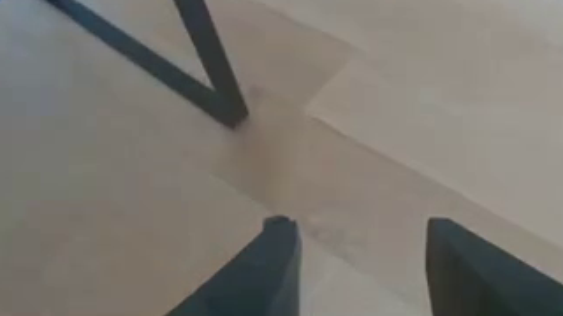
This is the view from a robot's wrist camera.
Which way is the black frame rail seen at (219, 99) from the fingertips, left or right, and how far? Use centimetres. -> Something like 5 centimetres left.
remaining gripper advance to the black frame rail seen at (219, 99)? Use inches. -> Estimated 6 inches.
